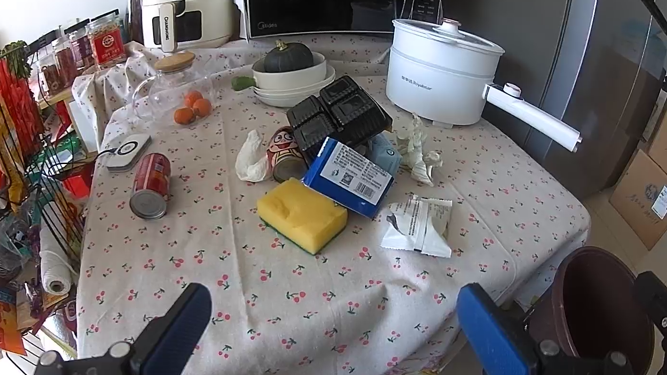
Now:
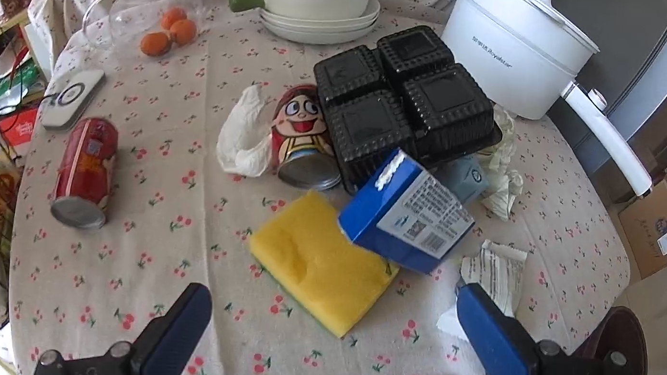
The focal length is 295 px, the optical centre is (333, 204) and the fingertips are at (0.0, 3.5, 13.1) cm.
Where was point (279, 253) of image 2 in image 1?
[273, 206]
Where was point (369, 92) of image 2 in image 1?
[313, 117]
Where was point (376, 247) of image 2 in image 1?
[325, 191]
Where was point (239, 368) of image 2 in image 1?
[250, 278]
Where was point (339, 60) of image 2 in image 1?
[299, 106]
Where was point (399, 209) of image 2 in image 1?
[331, 165]
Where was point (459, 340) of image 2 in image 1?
[400, 252]
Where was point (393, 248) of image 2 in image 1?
[337, 193]
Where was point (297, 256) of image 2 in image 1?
[284, 207]
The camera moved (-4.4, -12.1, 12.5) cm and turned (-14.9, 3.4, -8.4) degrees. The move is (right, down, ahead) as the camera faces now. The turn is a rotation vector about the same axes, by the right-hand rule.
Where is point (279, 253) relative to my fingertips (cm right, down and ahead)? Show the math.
Match in image 1: (273, 206)
Lens distortion: small
Without the rotation = (273, 206) rotated by (14.9, -3.4, 8.4) degrees = (258, 117)
Parallax in y = 117 - 253 = -136 px
Pixels from centre = 117 - 204 = -87 px
Depth = (focal length * move down - pixels from centre * move ahead) / parallax = (295 * (-12.1) - (-87) * 12.5) / (-136) = (-3569.5 - (-1087.5)) / (-136) = -2482 / (-136) = 18.2 cm
Right of the camera = (x - centre x) * depth / focal length = (279 - 333) * 18.2 / 295 = -3.3 cm
Down from the camera = (y - centre y) * depth / focal length = (253 - 204) * 18.2 / 295 = 3.0 cm
From the fingertips = (right, down, depth) - fingertips = (-3.3, 3.0, 18.2) - (0.0, 3.5, 13.1) = (-3.3, -0.5, 5.1) cm
Is that point where the fingertips would close? no
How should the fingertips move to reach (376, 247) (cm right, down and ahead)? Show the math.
Match in image 1: (325, 191)
Lens distortion: small
Without the rotation = (325, 191) rotated by (14.9, -3.4, 8.4) degrees = (315, 109)
Parallax in y = 109 - 247 = -138 px
Pixels from centre = 109 - 204 = -95 px
Depth = (focal length * move down - pixels from centre * move ahead) / parallax = (295 * (-12.1) - (-95) * 12.5) / (-138) = (-3569.5 - (-1187.5)) / (-138) = -2382 / (-138) = 17.3 cm
Right of the camera = (x - centre x) * depth / focal length = (376 - 333) * 17.3 / 295 = 2.5 cm
Down from the camera = (y - centre y) * depth / focal length = (247 - 204) * 17.3 / 295 = 2.5 cm
From the fingertips = (right, down, depth) - fingertips = (2.5, 2.5, 17.3) - (0.0, 3.5, 13.1) = (2.5, -1.0, 4.2) cm
Is that point where the fingertips would close? no
